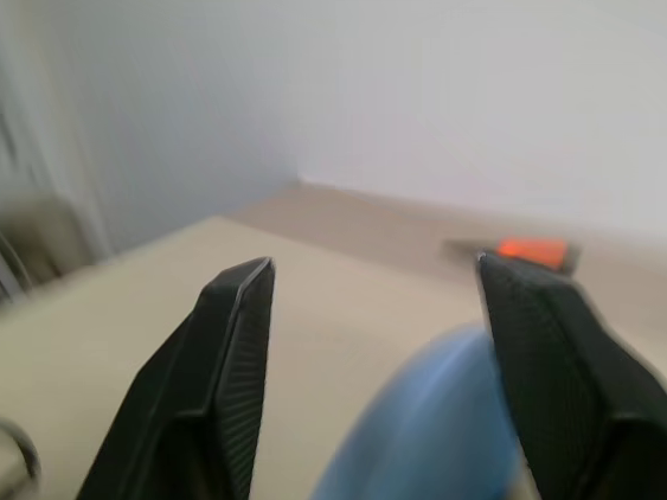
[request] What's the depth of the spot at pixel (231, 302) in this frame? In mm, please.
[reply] Approximately 72 mm
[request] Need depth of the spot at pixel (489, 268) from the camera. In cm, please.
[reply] Approximately 9.3 cm
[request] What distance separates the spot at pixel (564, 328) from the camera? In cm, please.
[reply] Approximately 6.6 cm
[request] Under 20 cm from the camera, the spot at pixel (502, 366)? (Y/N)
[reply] Y
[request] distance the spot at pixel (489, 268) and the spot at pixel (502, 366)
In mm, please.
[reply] Approximately 19 mm
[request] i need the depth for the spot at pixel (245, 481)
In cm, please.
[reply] Approximately 7.0 cm
